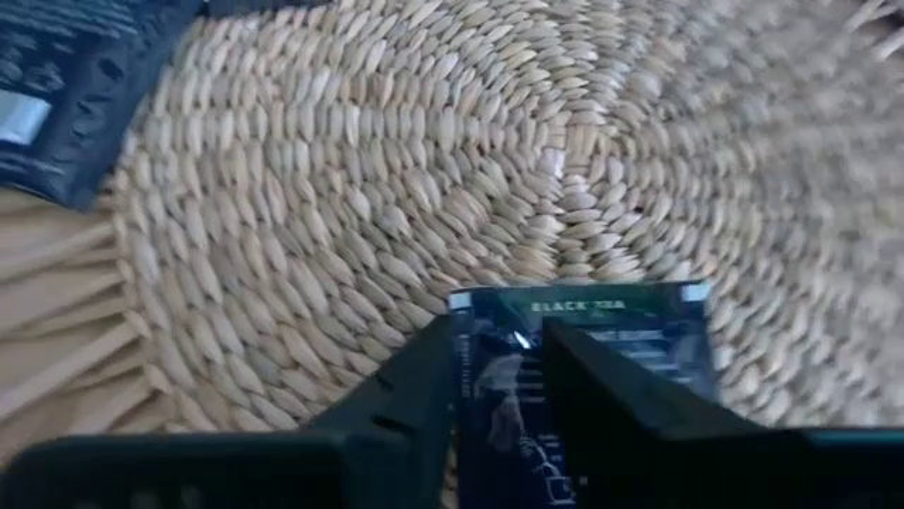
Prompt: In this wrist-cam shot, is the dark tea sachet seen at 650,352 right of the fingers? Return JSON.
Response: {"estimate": true}

